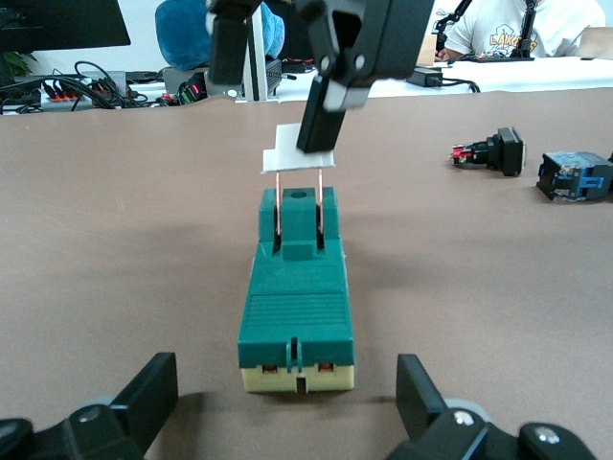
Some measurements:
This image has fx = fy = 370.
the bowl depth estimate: Not found.
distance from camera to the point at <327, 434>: 133 mm.
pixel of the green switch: <298, 307>
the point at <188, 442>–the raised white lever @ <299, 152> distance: 141 mm.
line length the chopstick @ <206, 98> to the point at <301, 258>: Chopstick not visible.
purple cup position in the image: Purple cup not visible.
